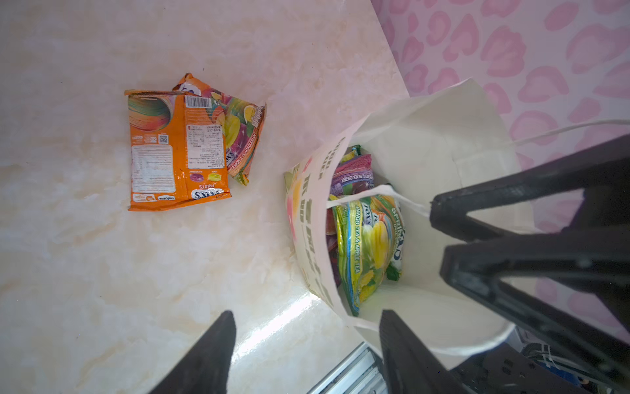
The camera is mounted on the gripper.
If a spotlight crossed the photo starting at the left edge, would it light the orange pouch seen at (x=176, y=120) before or after lighting the centre?
A. after
B. before
B
Is the claim 'the orange pouch seen at (x=176, y=120) is not on the left side of the photo' correct?
A. no
B. yes
A
